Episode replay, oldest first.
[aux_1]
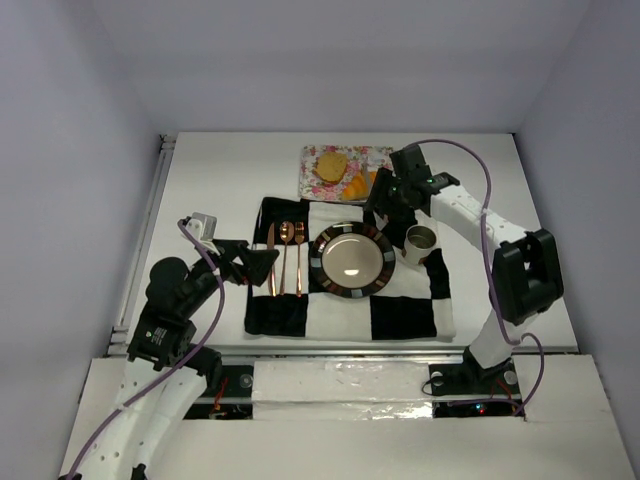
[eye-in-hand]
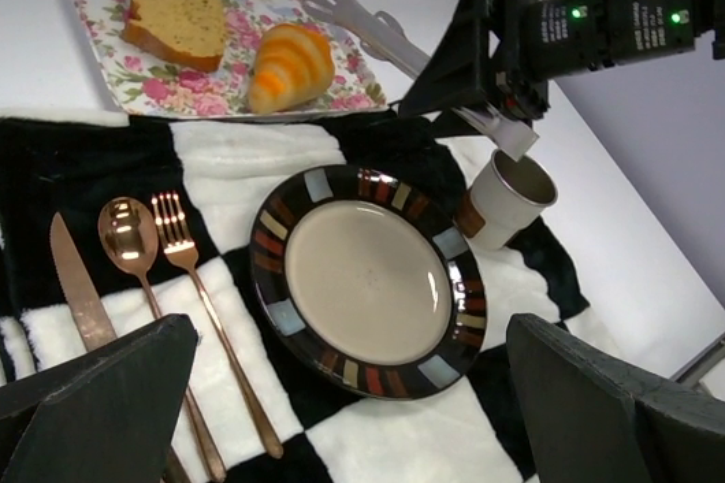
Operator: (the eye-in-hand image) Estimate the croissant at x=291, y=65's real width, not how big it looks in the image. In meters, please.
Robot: 0.085 m.
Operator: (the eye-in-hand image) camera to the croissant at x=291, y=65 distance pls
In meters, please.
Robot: 0.509 m.
